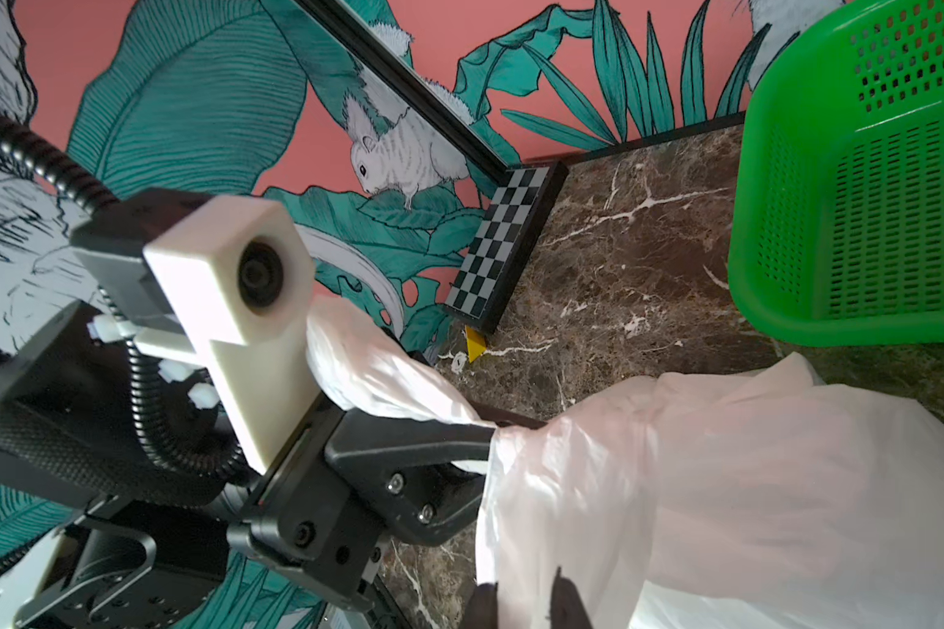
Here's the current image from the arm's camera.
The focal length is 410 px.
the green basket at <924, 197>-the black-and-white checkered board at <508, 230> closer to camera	The green basket.
